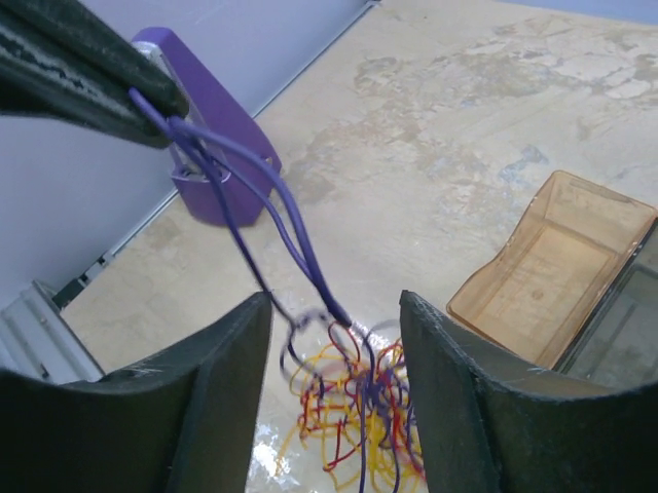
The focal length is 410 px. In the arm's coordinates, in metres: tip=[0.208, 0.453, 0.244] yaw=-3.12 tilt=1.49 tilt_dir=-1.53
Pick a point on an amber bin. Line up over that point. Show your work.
Amber bin: pixel (533, 297)
Going straight down, the gripper lands at: (407, 426)
Error right in the image ≈ 0.121 m
Error up in the image ≈ 0.099 m
Image right, in the arm's axes = (cos(yaw), sin(yaw)) = (cos(-3.12), sin(-3.12)) = (-1.000, -0.022)
Image up, in the arm's axes = (-sin(yaw), cos(yaw)) = (0.022, -1.000)
Move = error right * image right + error up * image up = 0.121 * (-1.000, -0.022) + 0.099 * (0.022, -1.000) = (-0.119, -0.102) m
Target = tip + move = (0.208, 0.453) + (-0.119, -0.102) = (0.089, 0.351) m
Distance to move = sqrt((-0.119)^2 + (-0.102)^2) = 0.157 m
Lined up before moving (within 0.02 m)? 0.157 >= 0.02, so no
